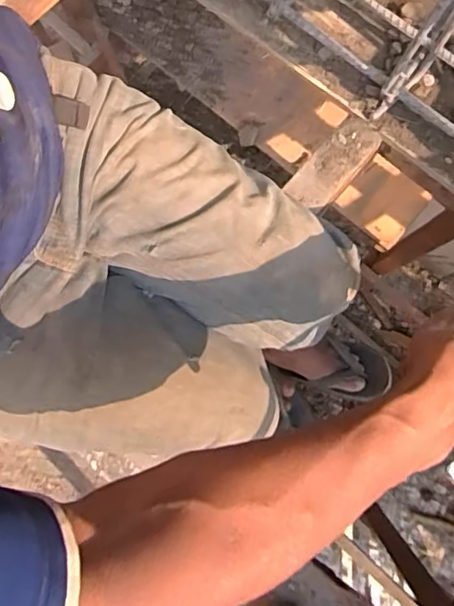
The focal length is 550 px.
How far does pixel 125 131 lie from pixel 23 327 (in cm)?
19.7

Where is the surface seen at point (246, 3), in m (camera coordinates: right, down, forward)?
(0.023, -0.369, 0.610)

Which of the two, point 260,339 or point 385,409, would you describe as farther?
point 260,339

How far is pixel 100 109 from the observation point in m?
0.508

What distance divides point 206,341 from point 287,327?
8.2 centimetres

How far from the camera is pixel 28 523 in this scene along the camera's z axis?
280mm

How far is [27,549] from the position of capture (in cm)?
27.5

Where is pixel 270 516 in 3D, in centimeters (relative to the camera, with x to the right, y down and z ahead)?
(2.4, 11.0, 32.9)

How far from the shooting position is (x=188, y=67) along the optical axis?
1.775 m

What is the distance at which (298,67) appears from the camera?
61.5 cm

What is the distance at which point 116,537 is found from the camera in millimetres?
316

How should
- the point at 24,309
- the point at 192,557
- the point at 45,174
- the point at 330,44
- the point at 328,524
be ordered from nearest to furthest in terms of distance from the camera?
the point at 192,557 < the point at 328,524 < the point at 45,174 < the point at 24,309 < the point at 330,44

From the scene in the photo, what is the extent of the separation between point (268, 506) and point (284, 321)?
0.248m

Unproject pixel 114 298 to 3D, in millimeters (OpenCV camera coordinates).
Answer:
(-108, -12, 541)

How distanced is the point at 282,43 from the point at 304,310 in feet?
1.071

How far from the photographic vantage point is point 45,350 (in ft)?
1.633

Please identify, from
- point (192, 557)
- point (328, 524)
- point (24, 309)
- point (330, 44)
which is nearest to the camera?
point (192, 557)

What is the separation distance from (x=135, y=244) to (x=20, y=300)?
4.36 inches

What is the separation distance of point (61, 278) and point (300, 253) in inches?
8.77

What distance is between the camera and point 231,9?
2.030 ft

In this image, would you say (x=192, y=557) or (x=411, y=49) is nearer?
(x=192, y=557)

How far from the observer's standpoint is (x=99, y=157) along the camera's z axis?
1.606 feet

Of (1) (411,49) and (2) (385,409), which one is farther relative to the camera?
(1) (411,49)
